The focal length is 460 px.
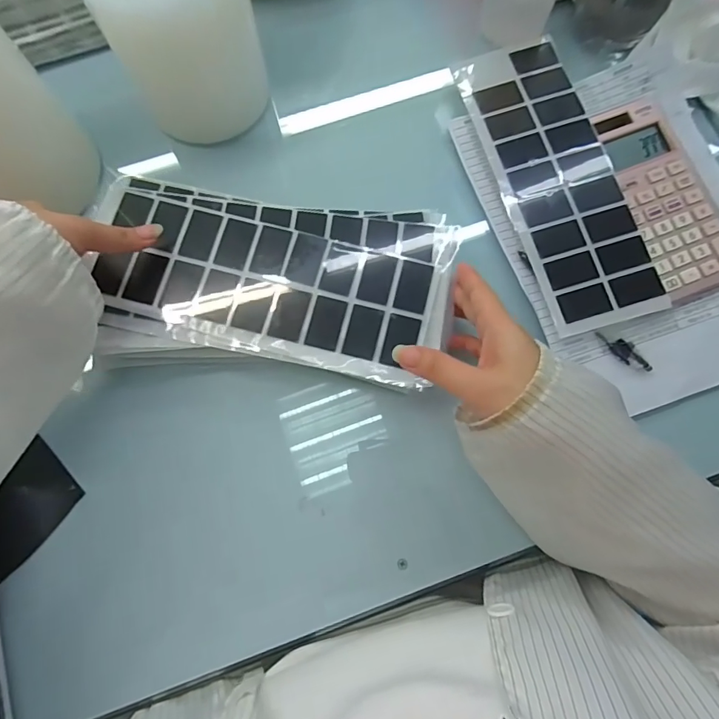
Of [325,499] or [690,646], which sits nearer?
[690,646]

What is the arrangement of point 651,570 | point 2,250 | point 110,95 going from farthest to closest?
point 110,95 > point 651,570 > point 2,250

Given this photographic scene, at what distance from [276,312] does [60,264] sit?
139 mm

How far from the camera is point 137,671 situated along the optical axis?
1.245ft

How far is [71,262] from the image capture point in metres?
0.28

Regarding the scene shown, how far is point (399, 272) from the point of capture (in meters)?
0.36

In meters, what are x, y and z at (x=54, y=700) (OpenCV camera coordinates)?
(-0.224, 0.250, 0.340)

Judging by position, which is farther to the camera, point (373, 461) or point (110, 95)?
point (110, 95)

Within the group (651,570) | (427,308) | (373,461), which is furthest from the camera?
(373,461)

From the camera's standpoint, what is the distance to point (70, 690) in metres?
0.35

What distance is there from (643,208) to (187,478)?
0.46 metres

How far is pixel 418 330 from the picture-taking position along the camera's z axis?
1.149 ft

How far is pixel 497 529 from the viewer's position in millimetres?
382

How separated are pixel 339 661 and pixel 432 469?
164 mm

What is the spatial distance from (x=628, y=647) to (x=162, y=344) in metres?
0.36

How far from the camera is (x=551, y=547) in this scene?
0.33m

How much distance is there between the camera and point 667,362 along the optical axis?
14.73 inches

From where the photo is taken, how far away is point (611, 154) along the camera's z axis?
401 mm

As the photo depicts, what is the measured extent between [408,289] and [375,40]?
41.4cm

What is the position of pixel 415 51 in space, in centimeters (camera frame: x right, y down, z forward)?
(7.1, -38.8, 58.4)

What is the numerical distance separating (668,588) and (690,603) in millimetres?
17

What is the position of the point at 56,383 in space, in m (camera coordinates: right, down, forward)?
(-0.198, 0.016, 0.302)
